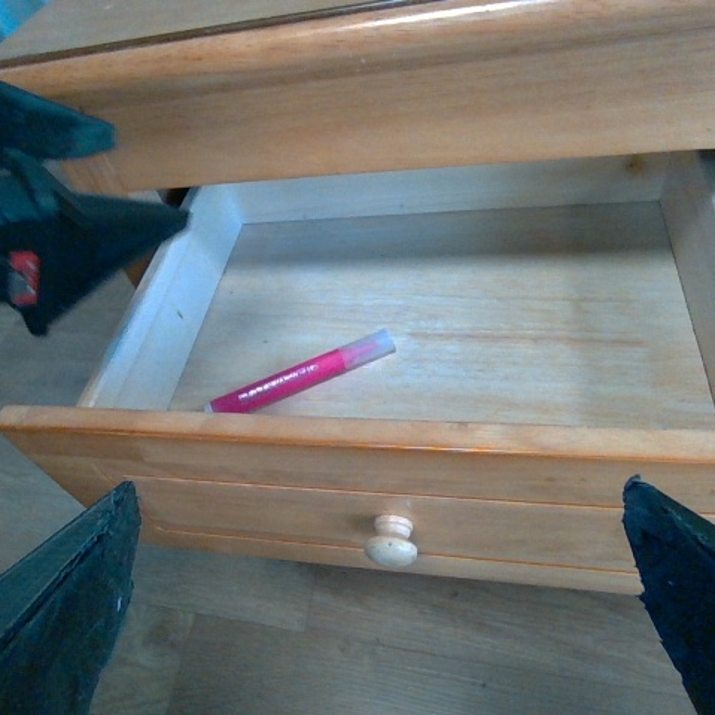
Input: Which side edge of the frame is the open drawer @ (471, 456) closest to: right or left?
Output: right
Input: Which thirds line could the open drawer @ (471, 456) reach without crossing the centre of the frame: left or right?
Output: right
